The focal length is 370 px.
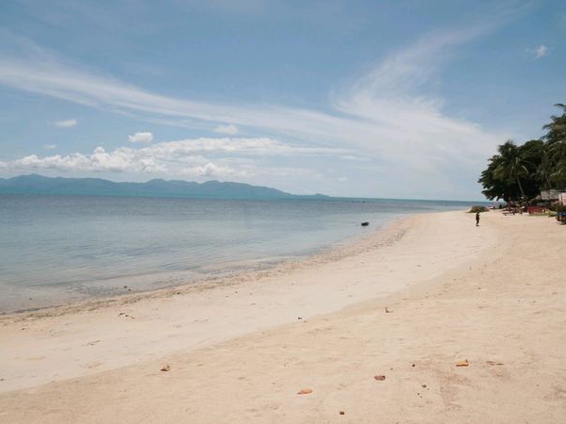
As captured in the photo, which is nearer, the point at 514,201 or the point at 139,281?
the point at 139,281

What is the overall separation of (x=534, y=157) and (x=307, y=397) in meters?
73.2

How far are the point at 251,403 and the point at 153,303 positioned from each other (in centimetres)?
867

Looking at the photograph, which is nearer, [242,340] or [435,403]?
[435,403]

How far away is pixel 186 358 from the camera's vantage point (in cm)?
682

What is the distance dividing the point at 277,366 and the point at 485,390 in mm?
2962

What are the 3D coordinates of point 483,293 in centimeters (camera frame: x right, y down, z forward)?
(567, 231, 1052)

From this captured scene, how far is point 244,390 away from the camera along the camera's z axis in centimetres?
522

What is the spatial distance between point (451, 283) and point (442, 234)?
871 inches

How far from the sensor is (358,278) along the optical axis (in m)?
14.7

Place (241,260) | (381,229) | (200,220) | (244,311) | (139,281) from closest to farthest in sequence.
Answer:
1. (244,311)
2. (139,281)
3. (241,260)
4. (381,229)
5. (200,220)

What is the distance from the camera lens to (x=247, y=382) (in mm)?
5490

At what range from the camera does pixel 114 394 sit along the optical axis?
547 centimetres

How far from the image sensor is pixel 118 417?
15.5 feet

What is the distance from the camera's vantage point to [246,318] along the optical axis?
974 cm

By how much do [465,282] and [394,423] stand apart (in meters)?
9.49

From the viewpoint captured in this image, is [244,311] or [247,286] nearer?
[244,311]

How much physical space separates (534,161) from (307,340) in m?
71.9

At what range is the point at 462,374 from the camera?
17.2 feet

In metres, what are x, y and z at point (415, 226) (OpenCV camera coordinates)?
(16.59, 1.85, 46.52)

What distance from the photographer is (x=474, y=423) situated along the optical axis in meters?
4.12

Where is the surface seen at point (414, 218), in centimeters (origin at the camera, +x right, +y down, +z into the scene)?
(2406, 115, 6795)

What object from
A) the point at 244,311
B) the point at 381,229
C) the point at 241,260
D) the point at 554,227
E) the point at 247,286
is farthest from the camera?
the point at 381,229
